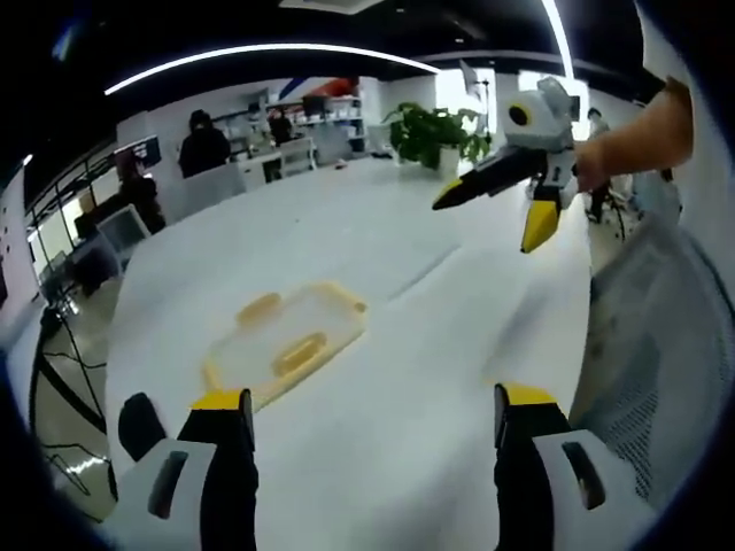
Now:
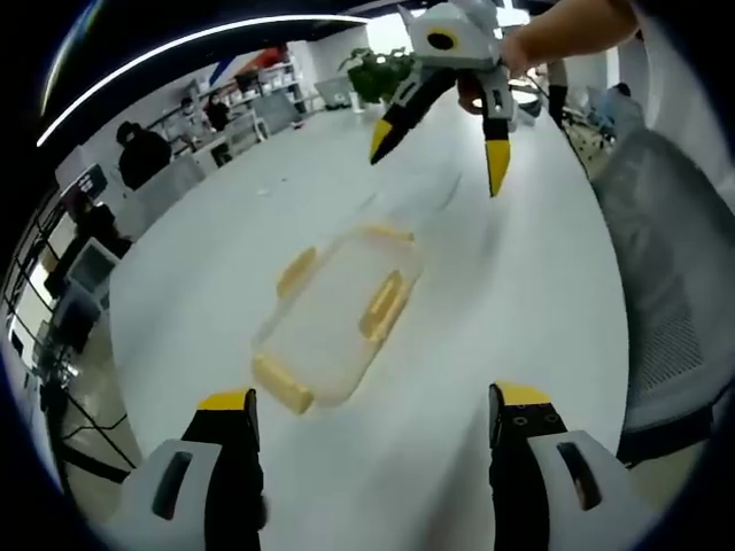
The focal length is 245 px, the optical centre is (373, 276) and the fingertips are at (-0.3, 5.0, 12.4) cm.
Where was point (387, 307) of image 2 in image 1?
[303, 359]
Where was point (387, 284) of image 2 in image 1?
[306, 341]
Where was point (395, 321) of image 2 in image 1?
[313, 372]
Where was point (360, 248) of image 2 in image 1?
[314, 304]
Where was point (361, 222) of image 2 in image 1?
[329, 280]
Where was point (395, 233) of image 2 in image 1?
[349, 299]
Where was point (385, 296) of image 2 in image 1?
[301, 351]
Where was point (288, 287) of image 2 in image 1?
[249, 319]
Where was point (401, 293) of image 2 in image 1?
[322, 352]
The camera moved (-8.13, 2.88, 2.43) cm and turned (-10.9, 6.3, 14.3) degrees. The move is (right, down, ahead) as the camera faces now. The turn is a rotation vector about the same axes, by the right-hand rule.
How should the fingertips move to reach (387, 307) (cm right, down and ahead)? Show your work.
Match in image 1: (303, 359)
Lens distortion: small
With the camera's turn undone = (303, 359) rotated by (10.9, -6.3, -14.3) degrees = (294, 329)
Parallax in x = 294 - 387 = -93 px
Pixels from centre = 294 - 373 = -79 px
Depth = (focal length · move right - pixels from centre · move ahead) / parallax = (245 · (-8.13) - (-79) · 2.43) / (-93) = (-1991.85 - (-191.97)) / (-93) = -1799.88 / (-93) = 19.4 cm
Right of the camera = (x - centre x) · depth / focal length = (387 - 373) · 19.4 / 245 = 1.1 cm
Down from the camera = (y - centre y) · depth / focal length = (307 - 276) · 19.4 / 245 = 2.5 cm
Offset = (right, down, depth) - fingertips = (1.1, 2.5, 19.4) - (-0.3, 5.0, 12.4) = (1.4, -2.5, 7.0) cm
Would closing now pinch that exact spot? no
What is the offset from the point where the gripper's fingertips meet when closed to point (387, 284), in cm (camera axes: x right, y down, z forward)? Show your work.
Match in image 1: (306, 341)
Lens distortion: small
With the camera's turn undone = (306, 341) rotated by (10.9, -6.3, -14.3) degrees = (292, 312)
Parallax in x = 292 - 387 = -95 px
Pixels from centre = 292 - 373 = -81 px
Depth = (focal length · move right - pixels from centre · move ahead) / parallax = (245 · (-8.13) - (-81) · 2.43) / (-95) = (-1991.85 - (-196.83)) / (-95) = -1795.02 / (-95) = 18.9 cm
Right of the camera = (x - centre x) · depth / focal length = (387 - 373) · 18.9 / 245 = 1.1 cm
Down from the camera = (y - centre y) · depth / focal length = (284 - 276) · 18.9 / 245 = 0.6 cm
Offset = (right, down, depth) - fingertips = (1.1, 0.6, 18.9) - (-0.3, 5.0, 12.4) = (1.4, -4.4, 6.5) cm
Would closing now pinch that exact spot? no
